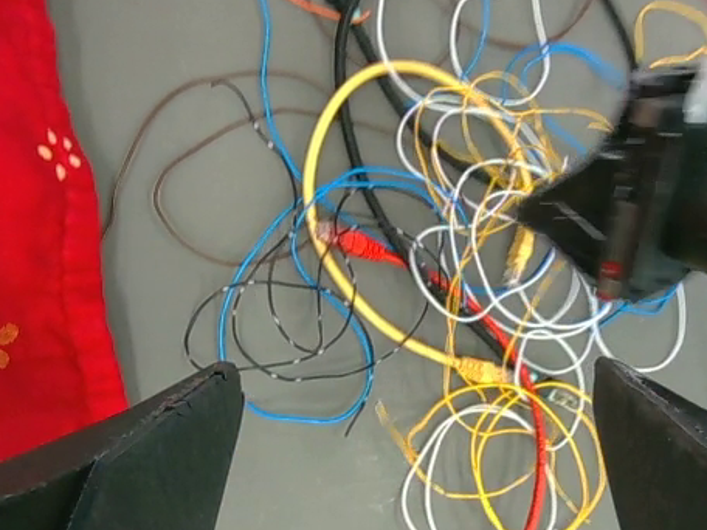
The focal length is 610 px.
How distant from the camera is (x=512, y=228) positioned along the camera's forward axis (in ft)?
1.336

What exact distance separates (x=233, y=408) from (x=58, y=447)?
2.06 inches

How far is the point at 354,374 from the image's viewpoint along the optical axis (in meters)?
0.357

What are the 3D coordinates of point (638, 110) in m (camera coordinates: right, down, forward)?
(0.114, -0.062, 0.236)

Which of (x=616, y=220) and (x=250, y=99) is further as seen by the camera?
(x=250, y=99)

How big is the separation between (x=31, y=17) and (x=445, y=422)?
0.304 metres

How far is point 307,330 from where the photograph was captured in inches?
13.88

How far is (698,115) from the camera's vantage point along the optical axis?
23.0 centimetres

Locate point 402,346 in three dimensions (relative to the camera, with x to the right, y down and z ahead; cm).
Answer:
(3.0, 5.0, 36.9)

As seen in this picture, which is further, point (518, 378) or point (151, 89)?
point (518, 378)

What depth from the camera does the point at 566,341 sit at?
16.09 inches

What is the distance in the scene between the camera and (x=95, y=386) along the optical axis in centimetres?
29.9

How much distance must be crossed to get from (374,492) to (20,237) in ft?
0.737

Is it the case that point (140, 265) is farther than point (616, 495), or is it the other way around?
point (140, 265)

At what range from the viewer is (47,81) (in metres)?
0.305

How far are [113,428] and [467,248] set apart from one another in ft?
1.025

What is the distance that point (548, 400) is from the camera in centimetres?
39.5

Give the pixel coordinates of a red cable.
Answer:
(538, 478)
